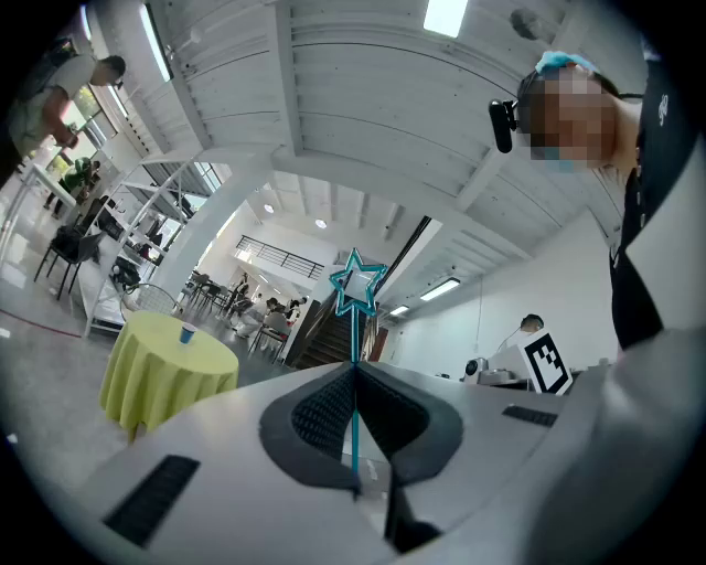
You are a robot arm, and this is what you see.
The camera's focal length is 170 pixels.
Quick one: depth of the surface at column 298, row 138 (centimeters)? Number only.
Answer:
151.9
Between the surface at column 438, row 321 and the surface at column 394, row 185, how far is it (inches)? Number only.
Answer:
118.4
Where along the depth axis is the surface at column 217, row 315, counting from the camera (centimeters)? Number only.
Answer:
356.9
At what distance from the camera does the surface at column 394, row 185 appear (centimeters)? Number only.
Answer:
159.5
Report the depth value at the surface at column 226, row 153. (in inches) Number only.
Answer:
68.1
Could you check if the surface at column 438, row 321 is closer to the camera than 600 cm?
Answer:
Yes.
